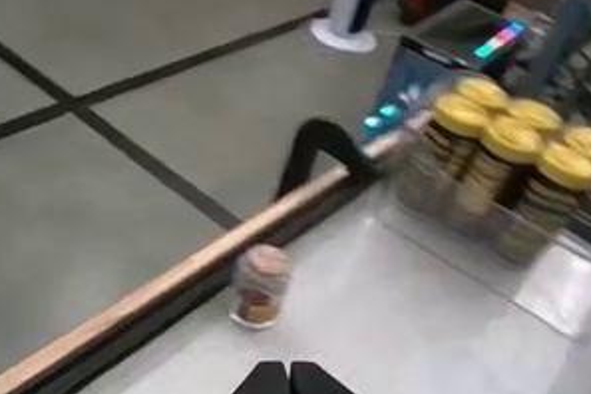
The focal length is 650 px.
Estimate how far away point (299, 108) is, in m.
2.46
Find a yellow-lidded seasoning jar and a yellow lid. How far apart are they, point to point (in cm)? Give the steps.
Yellow-lidded seasoning jar: at (568, 174), depth ≈ 54.3 cm
Yellow lid: at (510, 138), depth ≈ 55.8 cm
Difference across the image ≈ 5.4 cm
Depth difference = 55.8 − 54.3 = 1.5 cm
Distance = √(difference across the image² + depth difference²) = √(5.4² + 1.5²) = 5.6 cm
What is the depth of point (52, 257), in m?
1.69
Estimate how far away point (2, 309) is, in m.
1.55
